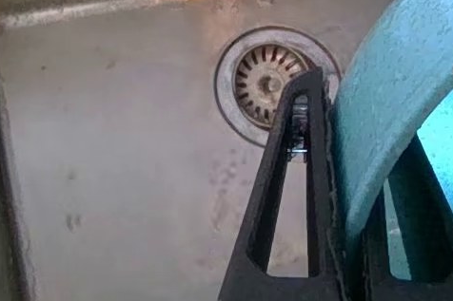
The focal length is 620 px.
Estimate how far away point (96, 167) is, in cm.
51.2
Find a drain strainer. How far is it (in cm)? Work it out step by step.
Location: (271, 55)
Opposite edges: (221, 111), (318, 43)
Apparent span = √((318 − 221)² + (111 − 43)²) = 118 px
True span ≈ 11.0 cm
Depth = focal length × true span ÷ apparent span = 620 × 11.0 ÷ 118 = 57.8 cm
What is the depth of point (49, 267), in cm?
48.6
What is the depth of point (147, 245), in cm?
50.1
